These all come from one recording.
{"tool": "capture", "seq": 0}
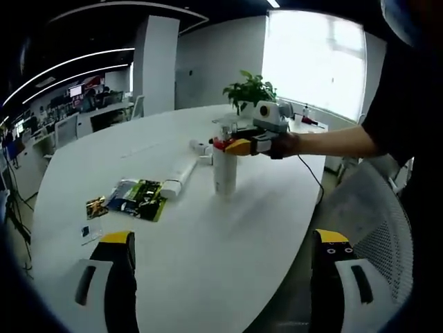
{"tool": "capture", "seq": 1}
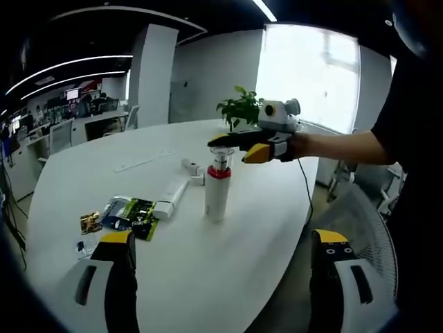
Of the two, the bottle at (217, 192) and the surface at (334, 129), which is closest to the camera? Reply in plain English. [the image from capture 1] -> Pretty sure it's the bottle at (217, 192).
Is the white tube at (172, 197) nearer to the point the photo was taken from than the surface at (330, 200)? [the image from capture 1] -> yep
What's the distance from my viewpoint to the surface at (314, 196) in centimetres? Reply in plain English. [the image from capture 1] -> I'd say 184.4 cm.
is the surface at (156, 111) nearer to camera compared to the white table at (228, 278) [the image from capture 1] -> nope
